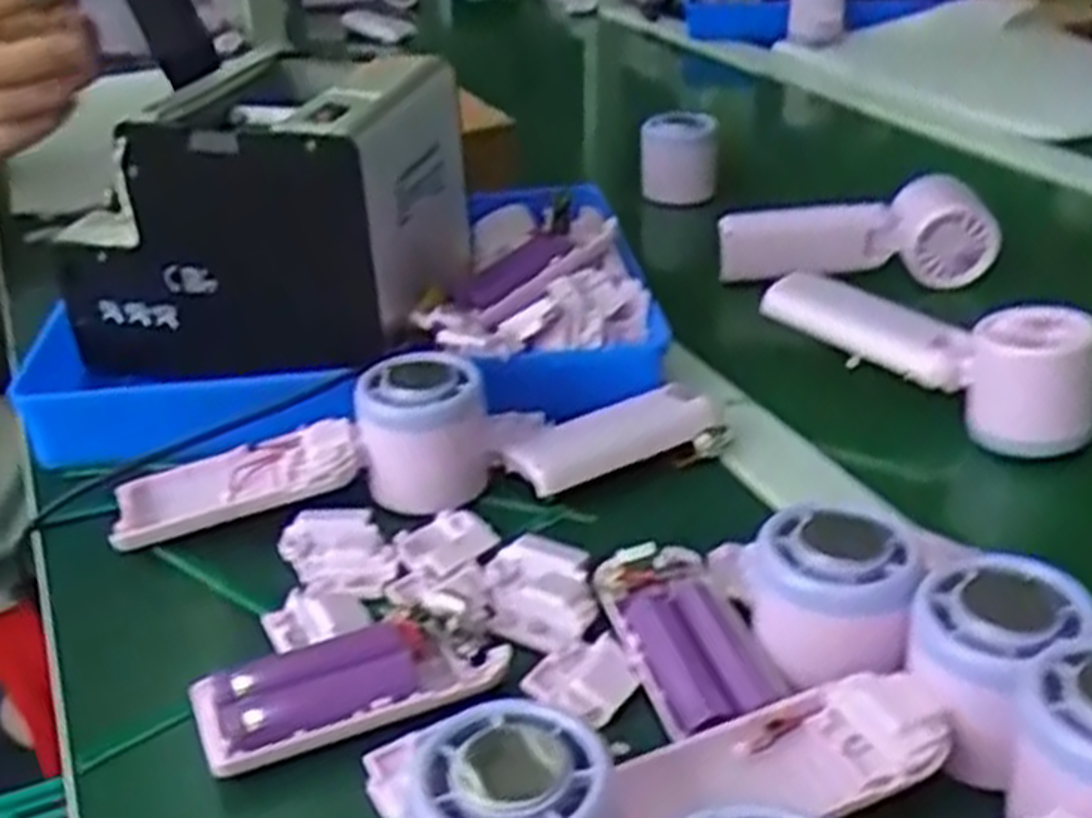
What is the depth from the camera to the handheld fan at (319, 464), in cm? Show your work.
Edges: (110, 542), (478, 369)
Real size parallel to the image plane ≈ 17.8 cm
Size in pixels = √((478 - 110)² + (542 - 369)²) = 407 px
Focal length ≈ 1160 px
Depth = focal length · real size / size in pixels = 1160 · 17.8 / 407 = 50.7 cm
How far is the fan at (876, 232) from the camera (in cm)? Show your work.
Edges: (718, 231), (1000, 231)
Real size parallel to the image plane ≈ 17.3 cm
Size in pixels = 1000 - 718 = 282 px
Depth = focal length · real size / size in pixels = 1160 · 17.3 / 282 = 71.2 cm
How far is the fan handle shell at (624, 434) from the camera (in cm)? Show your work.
Edges: (516, 472), (708, 398)
Real size parallel to the image plane ≈ 9.6 cm
Size in pixels = √((708 - 516)² + (472 - 398)²) = 206 px
Depth = focal length · real size / size in pixels = 1160 · 9.6 / 206 = 54.1 cm
